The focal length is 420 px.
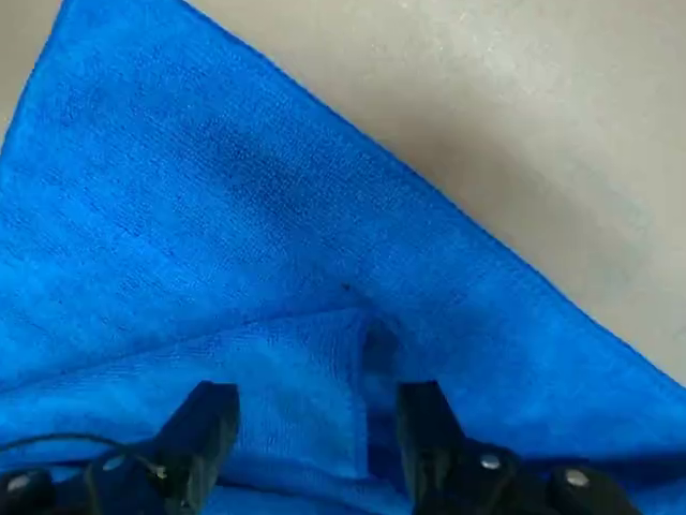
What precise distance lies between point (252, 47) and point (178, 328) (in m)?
0.12

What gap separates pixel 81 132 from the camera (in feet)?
0.54

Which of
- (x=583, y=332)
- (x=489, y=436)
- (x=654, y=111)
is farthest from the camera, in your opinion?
(x=489, y=436)

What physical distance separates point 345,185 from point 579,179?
3.28 inches

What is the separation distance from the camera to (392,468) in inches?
8.05

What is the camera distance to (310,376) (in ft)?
0.59

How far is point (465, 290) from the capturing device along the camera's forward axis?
16.4 centimetres

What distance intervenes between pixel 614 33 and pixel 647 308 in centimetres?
10.0

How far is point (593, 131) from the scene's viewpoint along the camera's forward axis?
0.14 meters

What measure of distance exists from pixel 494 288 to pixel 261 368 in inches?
4.17

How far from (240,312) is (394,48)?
0.12 metres

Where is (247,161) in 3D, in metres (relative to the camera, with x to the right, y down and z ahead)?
(-0.038, -0.039, 0.159)

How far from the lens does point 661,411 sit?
171mm

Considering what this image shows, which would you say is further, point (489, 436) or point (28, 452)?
point (28, 452)

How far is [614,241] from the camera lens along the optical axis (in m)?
0.15

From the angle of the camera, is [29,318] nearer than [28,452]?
Yes

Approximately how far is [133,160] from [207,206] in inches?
1.35

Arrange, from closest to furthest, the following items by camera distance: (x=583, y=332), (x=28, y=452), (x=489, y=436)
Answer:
(x=583, y=332)
(x=489, y=436)
(x=28, y=452)

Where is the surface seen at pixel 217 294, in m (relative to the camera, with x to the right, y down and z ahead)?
(-0.057, 0.014, 0.182)

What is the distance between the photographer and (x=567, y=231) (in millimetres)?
152

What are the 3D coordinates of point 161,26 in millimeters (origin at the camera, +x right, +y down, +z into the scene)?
(-66, -84, 146)

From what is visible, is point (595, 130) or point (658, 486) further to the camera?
point (658, 486)

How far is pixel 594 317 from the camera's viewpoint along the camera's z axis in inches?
6.41
